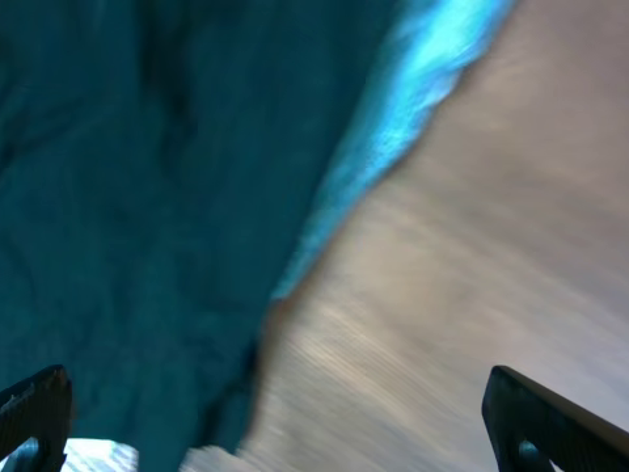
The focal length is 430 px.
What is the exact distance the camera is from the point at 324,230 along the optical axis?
0.27 metres

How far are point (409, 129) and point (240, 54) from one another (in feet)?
0.35

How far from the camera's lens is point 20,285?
0.21m

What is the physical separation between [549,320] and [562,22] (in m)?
0.19

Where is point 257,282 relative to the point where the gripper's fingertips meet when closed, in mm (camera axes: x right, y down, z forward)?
(-21, -10, 120)

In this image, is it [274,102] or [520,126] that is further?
[520,126]

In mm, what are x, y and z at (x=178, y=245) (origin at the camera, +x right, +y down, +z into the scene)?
(-67, 5, 207)

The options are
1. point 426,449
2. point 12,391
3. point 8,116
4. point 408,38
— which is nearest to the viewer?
point 12,391

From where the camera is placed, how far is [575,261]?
27.8 cm

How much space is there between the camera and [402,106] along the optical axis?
0.810 ft

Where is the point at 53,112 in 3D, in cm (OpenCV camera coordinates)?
(-12.7, -6.0, 19.7)

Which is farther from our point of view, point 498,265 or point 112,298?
point 498,265

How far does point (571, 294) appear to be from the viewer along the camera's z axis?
0.28 m

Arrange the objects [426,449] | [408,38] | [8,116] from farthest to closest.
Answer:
1. [426,449]
2. [408,38]
3. [8,116]

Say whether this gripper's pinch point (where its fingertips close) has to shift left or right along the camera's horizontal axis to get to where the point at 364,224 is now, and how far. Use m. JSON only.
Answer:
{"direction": "right", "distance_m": 0.040}

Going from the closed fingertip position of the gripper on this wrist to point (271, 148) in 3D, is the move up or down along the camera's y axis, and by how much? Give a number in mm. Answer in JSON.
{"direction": "up", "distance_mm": 77}

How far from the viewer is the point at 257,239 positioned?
21.2cm

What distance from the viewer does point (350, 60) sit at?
0.21 m

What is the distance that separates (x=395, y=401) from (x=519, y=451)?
0.642ft

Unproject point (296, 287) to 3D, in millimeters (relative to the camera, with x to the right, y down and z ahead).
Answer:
(-12, 33, 274)

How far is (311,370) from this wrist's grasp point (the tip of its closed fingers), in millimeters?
184

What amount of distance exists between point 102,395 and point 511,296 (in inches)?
9.74

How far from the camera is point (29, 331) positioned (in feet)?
0.69

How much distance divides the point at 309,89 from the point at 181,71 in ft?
0.20

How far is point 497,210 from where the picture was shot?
0.28 meters

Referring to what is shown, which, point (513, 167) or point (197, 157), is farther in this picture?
point (513, 167)

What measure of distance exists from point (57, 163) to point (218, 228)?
8.6 centimetres
